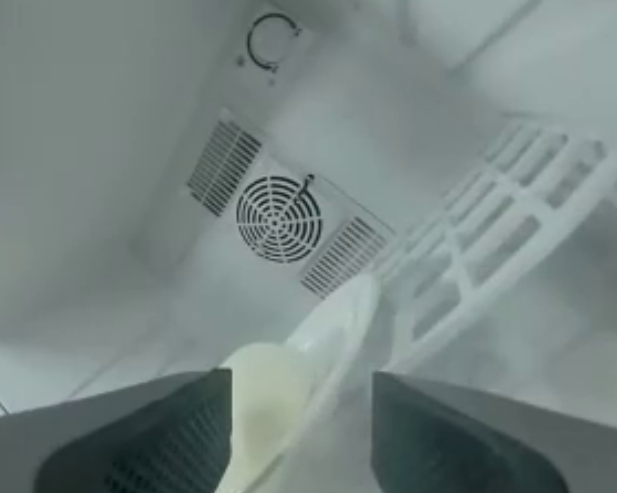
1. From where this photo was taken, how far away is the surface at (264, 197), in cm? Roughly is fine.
It's roughly 28 centimetres from the lens.
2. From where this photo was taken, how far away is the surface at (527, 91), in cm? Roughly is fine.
It's roughly 11 centimetres from the lens.
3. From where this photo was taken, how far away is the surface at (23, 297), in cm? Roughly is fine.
It's roughly 24 centimetres from the lens.
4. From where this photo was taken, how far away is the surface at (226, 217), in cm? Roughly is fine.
It's roughly 31 centimetres from the lens.
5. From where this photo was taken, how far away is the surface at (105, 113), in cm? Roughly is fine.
It's roughly 20 centimetres from the lens.
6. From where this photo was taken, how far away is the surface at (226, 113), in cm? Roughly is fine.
It's roughly 27 centimetres from the lens.
